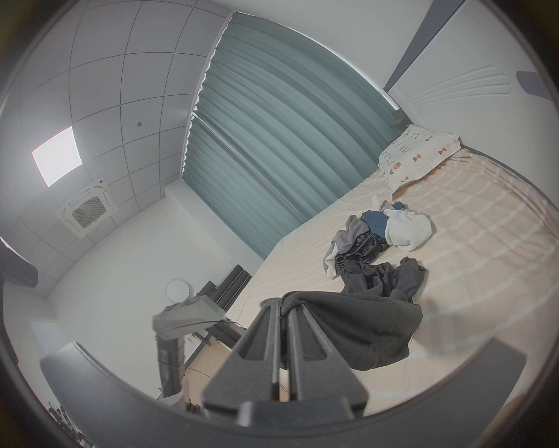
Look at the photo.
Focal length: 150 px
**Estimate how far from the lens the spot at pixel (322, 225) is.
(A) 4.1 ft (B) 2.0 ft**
(A) 4.1 ft

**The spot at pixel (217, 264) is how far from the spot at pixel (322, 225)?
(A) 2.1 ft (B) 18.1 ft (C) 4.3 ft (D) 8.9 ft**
(D) 8.9 ft

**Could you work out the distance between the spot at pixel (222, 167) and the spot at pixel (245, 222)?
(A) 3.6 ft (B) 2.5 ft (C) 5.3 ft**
(A) 3.6 ft

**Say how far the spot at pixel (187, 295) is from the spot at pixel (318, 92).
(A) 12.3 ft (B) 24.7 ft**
(A) 12.3 ft

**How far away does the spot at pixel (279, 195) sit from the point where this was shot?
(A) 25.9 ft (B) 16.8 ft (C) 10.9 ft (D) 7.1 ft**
(D) 7.1 ft

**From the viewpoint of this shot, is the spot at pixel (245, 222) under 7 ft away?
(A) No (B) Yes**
(A) No

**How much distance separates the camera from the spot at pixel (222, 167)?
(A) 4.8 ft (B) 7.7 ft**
(B) 7.7 ft

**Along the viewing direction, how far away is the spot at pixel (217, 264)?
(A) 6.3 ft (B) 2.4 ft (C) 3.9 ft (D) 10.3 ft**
(D) 10.3 ft

